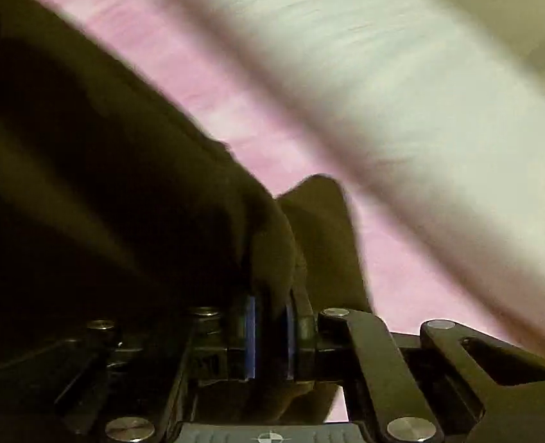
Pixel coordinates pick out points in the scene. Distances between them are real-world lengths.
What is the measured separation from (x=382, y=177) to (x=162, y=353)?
1.651ft

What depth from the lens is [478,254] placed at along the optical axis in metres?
0.527

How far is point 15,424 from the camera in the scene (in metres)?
0.052

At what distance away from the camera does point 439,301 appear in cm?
50.3

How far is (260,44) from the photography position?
57.3 centimetres

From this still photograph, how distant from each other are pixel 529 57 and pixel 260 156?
1.149 m

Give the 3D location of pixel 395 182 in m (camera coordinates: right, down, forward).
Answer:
(0.143, -0.043, 0.548)

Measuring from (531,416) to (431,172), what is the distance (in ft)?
1.652

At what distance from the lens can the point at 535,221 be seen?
0.514m

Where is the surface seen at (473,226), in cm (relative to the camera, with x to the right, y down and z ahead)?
(23.1, 0.9, 52.0)

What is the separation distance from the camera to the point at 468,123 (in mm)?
570

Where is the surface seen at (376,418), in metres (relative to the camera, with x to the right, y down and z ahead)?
(0.014, 0.026, 0.059)

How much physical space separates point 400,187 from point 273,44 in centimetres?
23.4

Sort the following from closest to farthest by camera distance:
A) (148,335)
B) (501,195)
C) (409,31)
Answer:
1. (148,335)
2. (501,195)
3. (409,31)

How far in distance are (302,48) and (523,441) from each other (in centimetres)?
56.1

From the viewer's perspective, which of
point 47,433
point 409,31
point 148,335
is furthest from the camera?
point 409,31

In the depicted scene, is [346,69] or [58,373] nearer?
[58,373]

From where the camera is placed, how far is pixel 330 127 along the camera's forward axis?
22.23 inches

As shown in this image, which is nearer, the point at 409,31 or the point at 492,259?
the point at 492,259

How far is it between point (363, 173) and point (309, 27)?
19.3 centimetres

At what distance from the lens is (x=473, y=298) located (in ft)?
1.740

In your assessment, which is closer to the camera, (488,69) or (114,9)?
(114,9)

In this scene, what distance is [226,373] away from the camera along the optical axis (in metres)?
0.088
